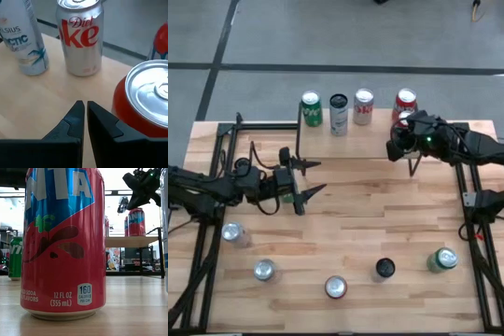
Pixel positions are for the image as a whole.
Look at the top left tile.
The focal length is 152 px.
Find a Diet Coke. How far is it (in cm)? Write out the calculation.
Pixel: (79, 38)
Endpoints: (60, 38), (102, 38)
Span in the image = 102 - 60 = 42 px
Physical span: about 6.0 cm
Distance = focal length * physical span / span in the image = 152 * 6.0 / 42 = 21.7 cm
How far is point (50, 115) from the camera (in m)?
0.23
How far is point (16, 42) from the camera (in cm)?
21.9
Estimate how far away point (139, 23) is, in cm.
198.3
